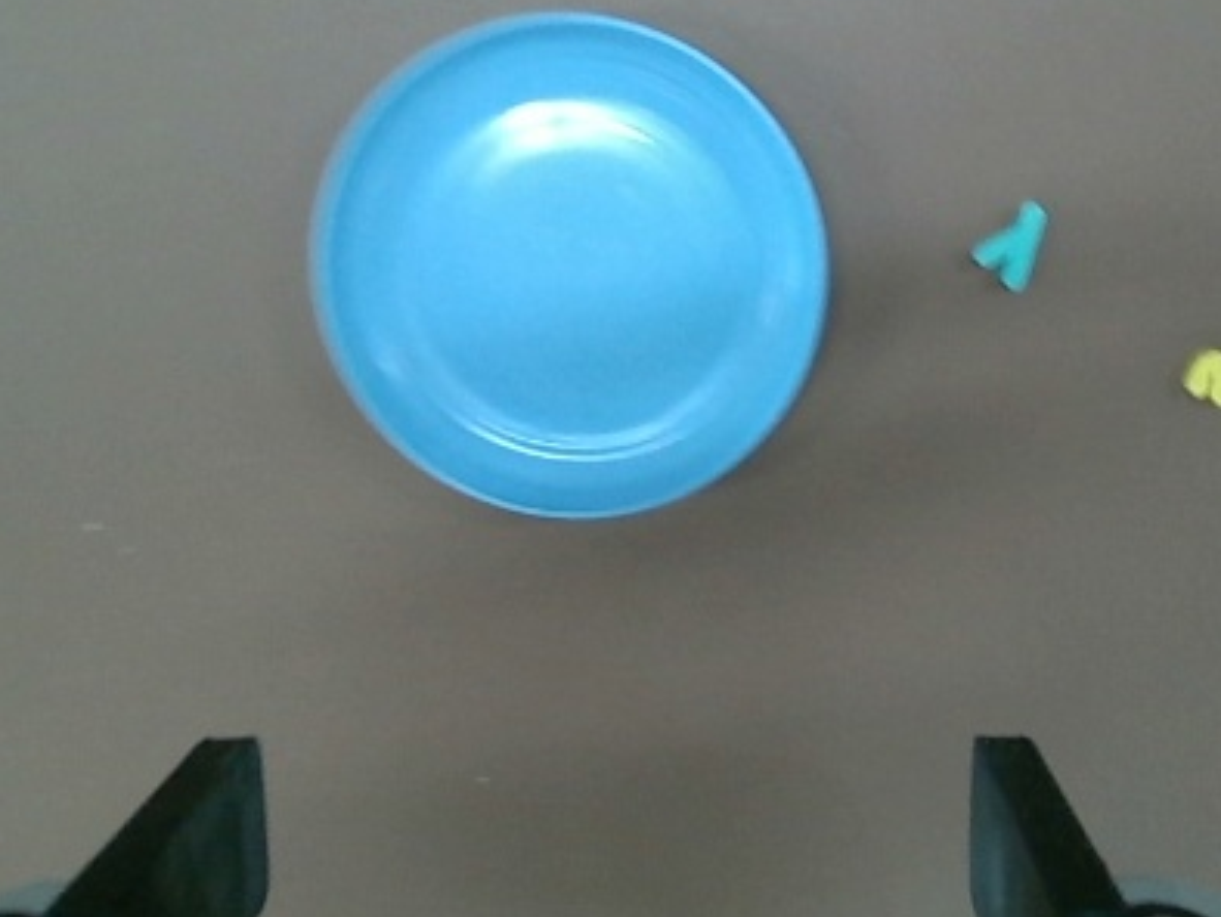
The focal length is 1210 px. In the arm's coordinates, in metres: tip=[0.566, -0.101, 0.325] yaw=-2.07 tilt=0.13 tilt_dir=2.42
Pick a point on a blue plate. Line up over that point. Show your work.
Blue plate: pixel (568, 243)
Going straight down, the gripper lands at: (695, 291)
Error right in the picture ≈ -0.049 m
Error up in the picture ≈ 0.020 m
Picture right, in the arm's axes = (cos(yaw), sin(yaw)) = (cos(-2.07), sin(-2.07)) = (-0.479, -0.878)
Picture up, in the arm's axes = (-sin(yaw), cos(yaw)) = (0.878, -0.479)
Move = error right · picture right + error up · picture up = -0.049 · (-0.479, -0.878) + 0.020 · (0.878, -0.479) = (0.041, 0.033) m
New position = tip + move = (0.566, -0.101) + (0.041, 0.033) = (0.607, -0.068) m
Length of the move = √(0.041² + 0.033²) = 0.053 m
Lined up already (within 0.02 m)? 0.053 ≥ 0.02, so no
